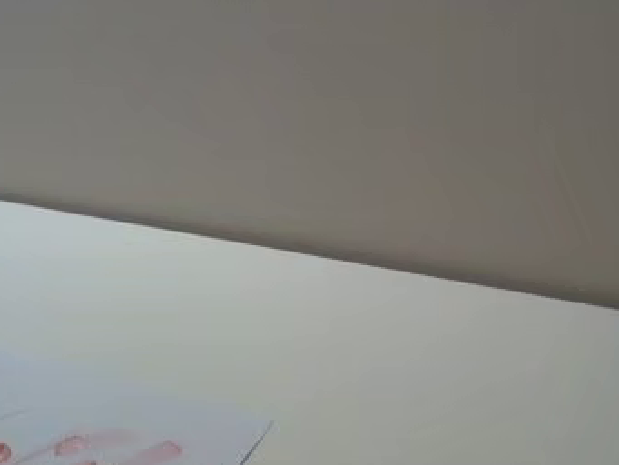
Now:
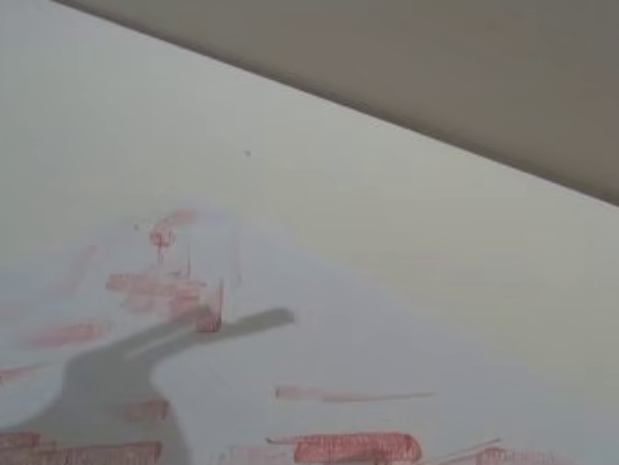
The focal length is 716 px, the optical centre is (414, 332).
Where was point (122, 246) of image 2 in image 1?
out of view
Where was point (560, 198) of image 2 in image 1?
[164, 239]
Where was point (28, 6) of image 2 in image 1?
out of view
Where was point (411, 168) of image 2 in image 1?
[35, 239]
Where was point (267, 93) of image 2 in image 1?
out of view
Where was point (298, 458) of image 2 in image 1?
out of view
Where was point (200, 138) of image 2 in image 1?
out of view
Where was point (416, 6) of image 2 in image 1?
[15, 104]
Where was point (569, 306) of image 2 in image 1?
[153, 321]
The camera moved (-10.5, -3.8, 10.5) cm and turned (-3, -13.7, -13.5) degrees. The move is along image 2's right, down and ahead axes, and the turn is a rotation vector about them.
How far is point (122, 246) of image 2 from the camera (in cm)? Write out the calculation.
In image 1: out of view, so can't triangulate
Estimated depth ≈ 31.5 cm
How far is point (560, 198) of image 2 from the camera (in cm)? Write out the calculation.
In image 1: (164, 239)
Lens distortion: small
Corrected for the turn = (164, 239) rotated by (3, 13.7, 13.5) degrees = (373, 172)
Disparity in x = 373 - 560 = -187 px
Pixels from centre = 373 - 414 = -41 px
Depth = (focal length * move right - pixels from centre * move ahead) / disparity = (716 * (-10.5) - (-41) * 10.5) / (-187) = (-7518 - (-430.5)) / (-187) = -7087.5 / (-187) = 37.9 cm
